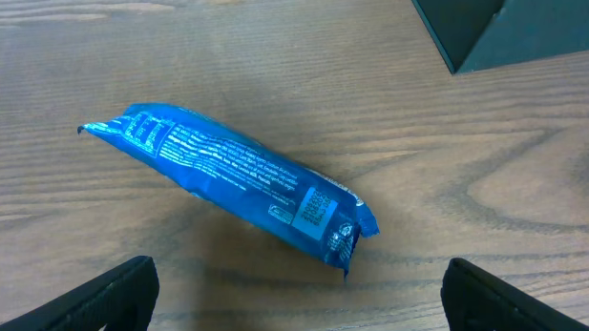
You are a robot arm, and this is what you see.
How far into the scene is pixel column 423, row 155, counting from the camera? Round it. Spell it out.
Twenty-two centimetres.
Depth to pixel column 241, row 280, please. Round it. Spell it out.
Nineteen centimetres.
Looking at this photo, what's the depth of pixel column 45, row 267? Round it. Spell it out.
Nineteen centimetres.
Length of the straight line joining pixel column 109, row 201 and pixel column 45, row 267? Round it. Spell it out.
Five centimetres.
Relative to the camera, is pixel column 325, row 139 nearer than pixel column 58, row 33? (yes/no)
Yes.
Distance of pixel column 109, row 201 from the lens? Round it. Spell it out.
Twenty-one centimetres.
For this image, determine the depth of pixel column 549, row 84. Round it. Spell it out.
Twenty-four centimetres.
